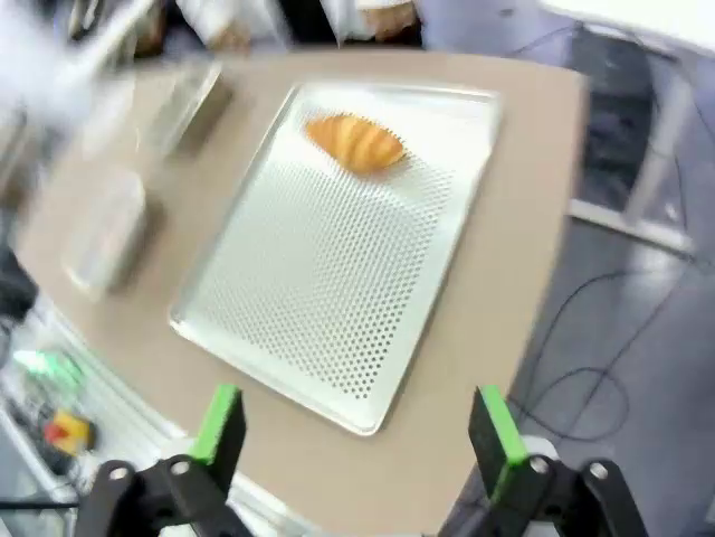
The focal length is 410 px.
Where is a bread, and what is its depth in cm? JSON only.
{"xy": [354, 141], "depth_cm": 44.1}
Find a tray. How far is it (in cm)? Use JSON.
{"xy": [336, 291], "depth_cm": 43.5}
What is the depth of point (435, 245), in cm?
41.2
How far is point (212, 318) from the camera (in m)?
0.481
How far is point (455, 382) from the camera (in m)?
0.366
